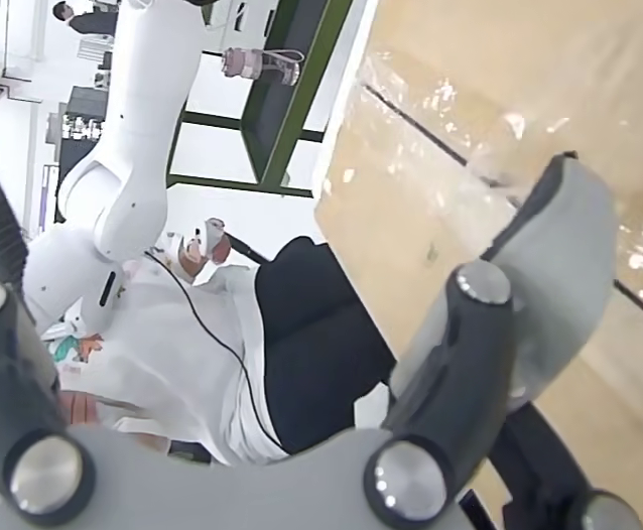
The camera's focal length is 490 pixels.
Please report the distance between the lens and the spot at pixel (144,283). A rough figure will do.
97 centimetres
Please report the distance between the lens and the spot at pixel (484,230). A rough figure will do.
23 centimetres
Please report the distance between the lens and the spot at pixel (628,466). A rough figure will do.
18 centimetres
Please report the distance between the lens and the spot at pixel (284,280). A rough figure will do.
101 centimetres
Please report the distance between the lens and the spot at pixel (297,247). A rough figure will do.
104 centimetres
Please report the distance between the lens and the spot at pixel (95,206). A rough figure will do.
53 centimetres
